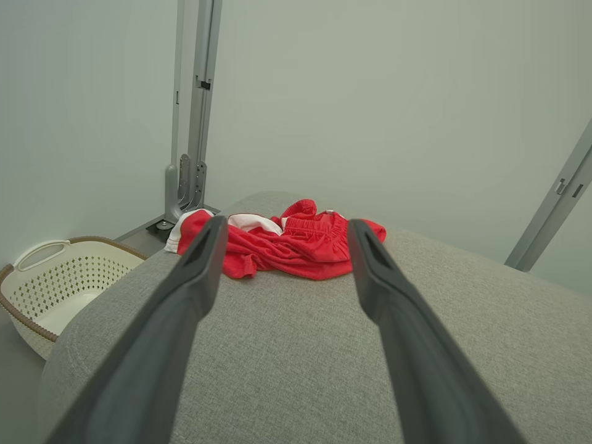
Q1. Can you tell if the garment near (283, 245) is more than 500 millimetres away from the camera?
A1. no

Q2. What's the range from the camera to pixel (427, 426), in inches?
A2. approximately 2.3 inches

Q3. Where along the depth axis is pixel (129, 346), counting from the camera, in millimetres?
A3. approximately 62 millimetres

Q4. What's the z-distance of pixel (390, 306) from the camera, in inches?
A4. approximately 3.1 inches

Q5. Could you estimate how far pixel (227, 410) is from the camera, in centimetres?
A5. approximately 21.2 centimetres

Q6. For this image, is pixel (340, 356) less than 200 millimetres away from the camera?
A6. no

